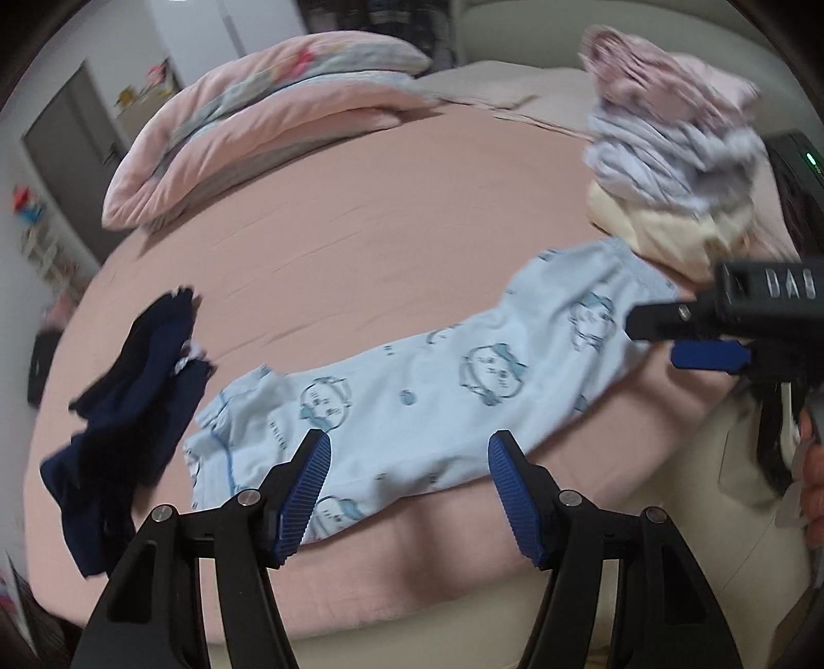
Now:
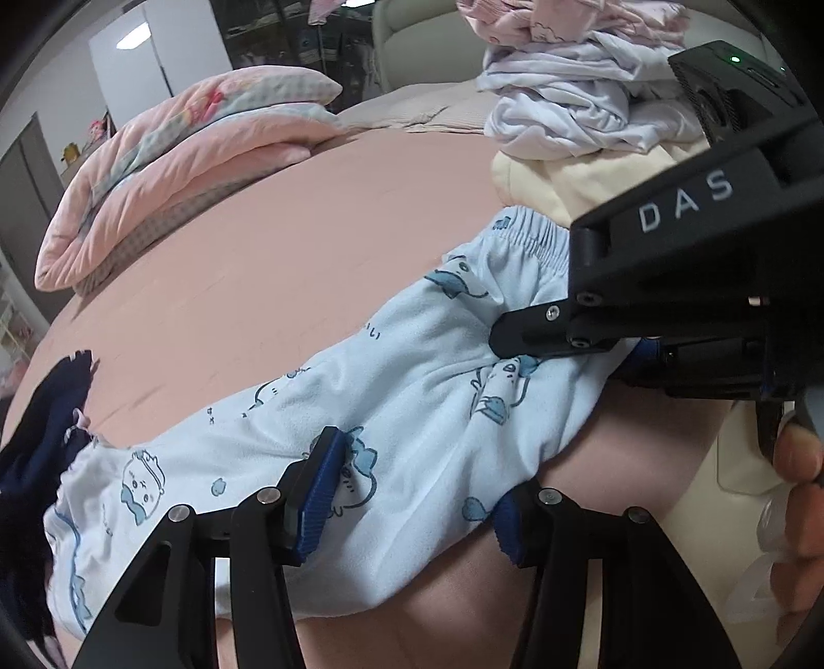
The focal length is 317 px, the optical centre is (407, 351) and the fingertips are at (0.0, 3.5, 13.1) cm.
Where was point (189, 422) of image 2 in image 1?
[367, 354]
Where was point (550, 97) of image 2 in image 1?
[642, 157]
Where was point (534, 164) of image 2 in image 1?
[619, 200]
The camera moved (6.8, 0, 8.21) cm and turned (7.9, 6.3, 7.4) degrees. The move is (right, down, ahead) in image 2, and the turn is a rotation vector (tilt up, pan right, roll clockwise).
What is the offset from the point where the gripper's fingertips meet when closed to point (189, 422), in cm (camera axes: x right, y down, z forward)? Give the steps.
Same point in image 1: (367, 354)
Lens distortion: too large to triangulate
Estimated depth: about 13.3 cm
Right of the camera: about -11.3 cm
Down from the camera: about 3.7 cm
From the fingertips = (right, down, depth) - fingertips = (-11.3, 3.7, 13.3) - (0.0, 3.5, 13.1) = (-11.3, 0.2, 0.2) cm
Would closing now pinch that exact spot? no
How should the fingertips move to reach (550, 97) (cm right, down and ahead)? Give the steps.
Same point in image 1: (642, 157)
Lens distortion: too large to triangulate
Estimated depth: about 13.9 cm
Right of the camera: about 9.3 cm
Down from the camera: about -16.5 cm
From the fingertips = (right, down, depth) - fingertips = (9.3, -16.5, 13.9) - (0.0, 3.5, 13.1) = (9.3, -20.0, 0.8) cm
Would closing now pinch that exact spot? no
